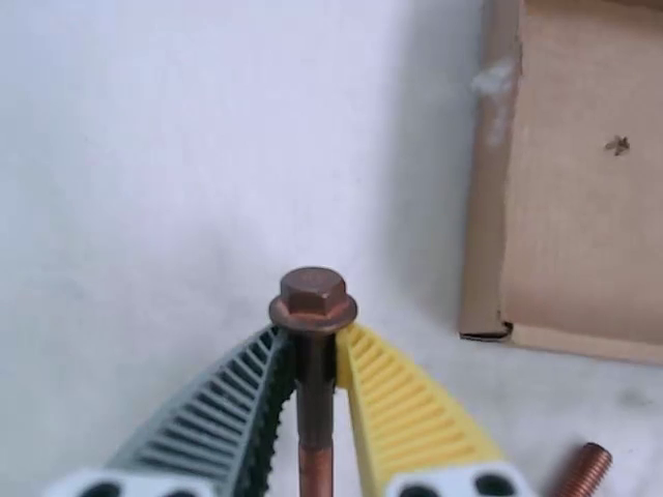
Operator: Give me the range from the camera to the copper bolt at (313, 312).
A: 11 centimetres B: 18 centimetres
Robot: A
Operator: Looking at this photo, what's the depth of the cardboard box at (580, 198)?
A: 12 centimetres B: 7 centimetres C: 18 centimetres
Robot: C
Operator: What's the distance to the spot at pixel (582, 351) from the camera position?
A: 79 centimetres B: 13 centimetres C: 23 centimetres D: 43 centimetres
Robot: B
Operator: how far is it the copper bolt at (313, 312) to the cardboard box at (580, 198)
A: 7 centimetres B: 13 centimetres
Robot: B
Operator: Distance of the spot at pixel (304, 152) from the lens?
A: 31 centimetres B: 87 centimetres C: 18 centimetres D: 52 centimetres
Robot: C
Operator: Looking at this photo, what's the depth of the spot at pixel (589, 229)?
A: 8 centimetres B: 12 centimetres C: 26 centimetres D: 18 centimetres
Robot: D
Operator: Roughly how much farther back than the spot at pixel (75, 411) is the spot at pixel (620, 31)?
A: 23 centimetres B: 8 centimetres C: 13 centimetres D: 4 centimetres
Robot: D
